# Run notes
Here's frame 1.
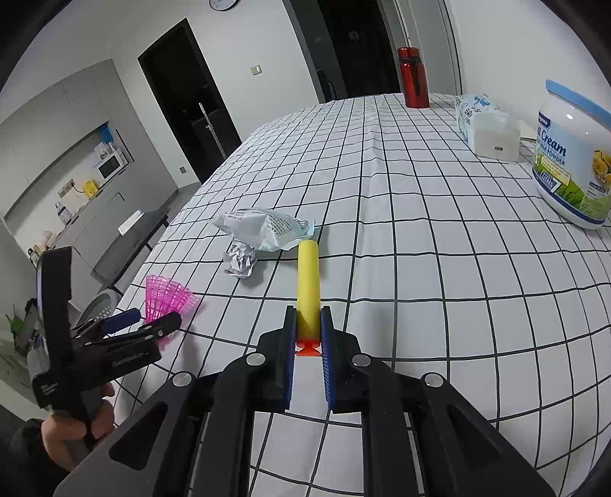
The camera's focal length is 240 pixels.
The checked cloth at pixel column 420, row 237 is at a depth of 20.3 cm.
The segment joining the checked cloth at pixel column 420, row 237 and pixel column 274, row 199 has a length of 21.0 cm.
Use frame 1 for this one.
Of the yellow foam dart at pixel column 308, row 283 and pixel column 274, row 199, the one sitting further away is pixel column 274, row 199.
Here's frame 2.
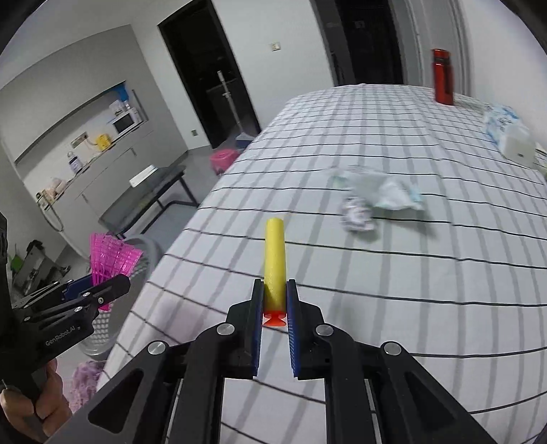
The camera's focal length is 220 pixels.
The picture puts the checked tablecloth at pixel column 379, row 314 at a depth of 14.8 cm.
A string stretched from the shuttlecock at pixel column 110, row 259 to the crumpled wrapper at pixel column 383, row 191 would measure 26.5 cm.
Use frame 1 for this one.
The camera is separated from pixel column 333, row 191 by 29.5 cm.
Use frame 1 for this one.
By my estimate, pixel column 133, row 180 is 210.9 cm from the camera.
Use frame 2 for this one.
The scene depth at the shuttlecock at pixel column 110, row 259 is 15.3 cm.
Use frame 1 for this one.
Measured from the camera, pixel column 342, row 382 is 6.8 cm away.
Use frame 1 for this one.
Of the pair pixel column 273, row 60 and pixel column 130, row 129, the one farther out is pixel column 130, row 129.
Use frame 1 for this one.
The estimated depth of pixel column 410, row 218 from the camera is 22.1 cm.
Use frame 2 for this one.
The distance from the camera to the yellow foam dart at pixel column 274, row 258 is 12.6 cm.
